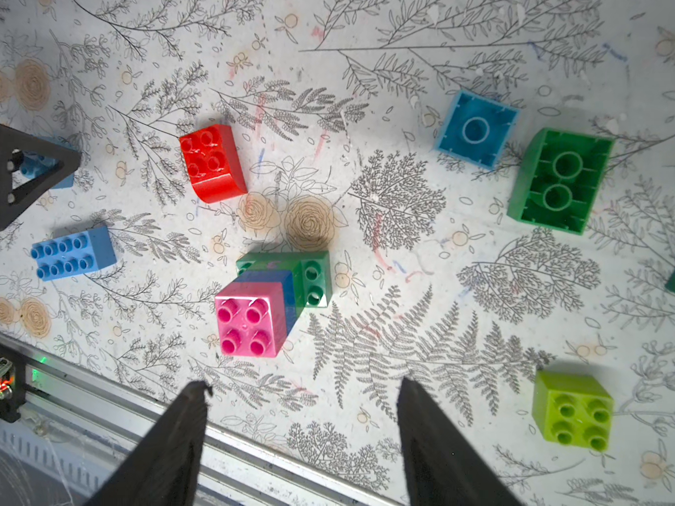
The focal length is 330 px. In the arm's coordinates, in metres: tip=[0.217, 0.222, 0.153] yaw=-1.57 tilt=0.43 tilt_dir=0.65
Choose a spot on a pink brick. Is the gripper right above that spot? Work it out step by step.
Pink brick: at (249, 303)
Spot straight below the gripper: (358, 262)
Error right in the picture ≈ -0.047 m
Error up in the picture ≈ -0.004 m
Picture right, in the arm's axes = (cos(yaw), sin(yaw)) = (cos(-1.57), sin(-1.57)) = (0.001, -1.000)
Picture up, in the arm's axes = (-sin(yaw), cos(yaw)) = (1.000, 0.001)
Move = error right × picture right + error up × picture up = -0.047 × (0.001, -1.000) + (-0.004) × (1.000, 0.001) = (-0.004, 0.047) m
New position = tip + move = (0.217, 0.222) + (-0.004, 0.047) = (0.213, 0.269) m
Length of the move = √((-0.004)² + 0.047²) = 0.047 m
Lined up (within 0.02 m)? 0.047 ≥ 0.02, so no
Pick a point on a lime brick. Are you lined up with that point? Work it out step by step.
Lime brick: at (571, 412)
Spot straight below the gripper: (358, 262)
Error right in the picture ≈ 0.124 m
Error up in the picture ≈ -0.067 m
Picture right, in the arm's axes = (cos(yaw), sin(yaw)) = (cos(-1.57), sin(-1.57)) = (0.001, -1.000)
Picture up, in the arm's axes = (-sin(yaw), cos(yaw)) = (1.000, 0.001)
Move = error right × picture right + error up × picture up = 0.124 × (0.001, -1.000) + (-0.067) × (1.000, 0.001) = (-0.067, -0.124) m
New position = tip + move = (0.217, 0.222) + (-0.067, -0.124) = (0.150, 0.098) m
Length of the move = √((-0.067)² + (-0.124)²) = 0.141 m
Lined up (within 0.02 m)? 0.141 ≥ 0.02, so no
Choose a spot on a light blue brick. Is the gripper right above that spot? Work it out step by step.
Light blue brick: at (71, 255)
Spot straight below the gripper: (358, 262)
Error right in the picture ≈ -0.232 m
Error up in the picture ≈ -0.009 m (measured in the arm's xy plane; from this camera angle, the point appears above the landing spot)
Picture right, in the arm's axes = (cos(yaw), sin(yaw)) = (cos(-1.57), sin(-1.57)) = (0.001, -1.000)
Picture up, in the arm's axes = (-sin(yaw), cos(yaw)) = (1.000, 0.001)
Move = error right × picture right + error up × picture up = -0.232 × (0.001, -1.000) + (-0.009) × (1.000, 0.001) = (-0.009, 0.232) m
New position = tip + move = (0.217, 0.222) + (-0.009, 0.232) = (0.208, 0.454) m
Length of the move = √((-0.009)² + 0.232²) = 0.232 m
Lined up (within 0.02 m)? 0.232 ≥ 0.02, so no
